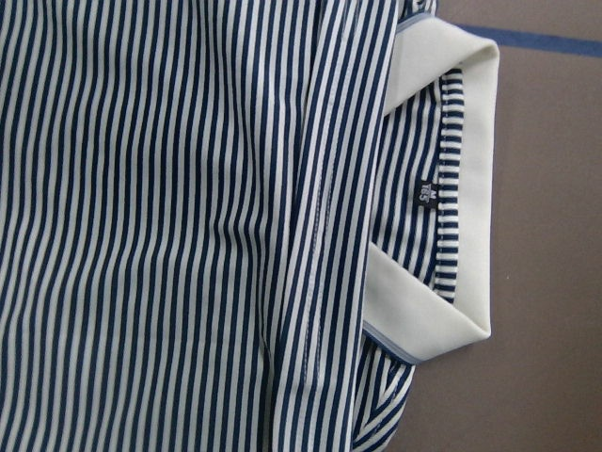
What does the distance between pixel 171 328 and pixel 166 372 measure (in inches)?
0.88

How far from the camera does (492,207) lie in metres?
0.240

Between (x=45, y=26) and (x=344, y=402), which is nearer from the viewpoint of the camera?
(x=344, y=402)

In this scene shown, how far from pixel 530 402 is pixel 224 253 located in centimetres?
18.1

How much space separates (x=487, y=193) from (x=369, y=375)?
0.116 metres

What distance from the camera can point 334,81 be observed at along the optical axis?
225 mm

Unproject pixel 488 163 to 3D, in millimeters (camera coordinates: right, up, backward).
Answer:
(101, 33, -236)

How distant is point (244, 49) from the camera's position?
0.226 metres

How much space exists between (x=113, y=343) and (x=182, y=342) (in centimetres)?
3.5

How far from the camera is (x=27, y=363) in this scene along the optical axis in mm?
218

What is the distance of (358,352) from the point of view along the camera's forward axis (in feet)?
0.722

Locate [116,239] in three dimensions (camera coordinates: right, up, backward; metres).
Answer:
(-0.097, -0.008, -0.226)

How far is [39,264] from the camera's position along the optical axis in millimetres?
222

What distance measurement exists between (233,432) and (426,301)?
0.387ft

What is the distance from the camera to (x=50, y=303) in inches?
8.68

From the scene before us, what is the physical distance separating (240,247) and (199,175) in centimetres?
4.3

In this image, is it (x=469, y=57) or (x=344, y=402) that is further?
(x=469, y=57)

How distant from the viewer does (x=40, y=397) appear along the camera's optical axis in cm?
21.7

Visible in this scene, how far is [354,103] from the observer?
224mm

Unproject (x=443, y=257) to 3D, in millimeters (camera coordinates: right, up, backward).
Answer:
(74, -17, -229)
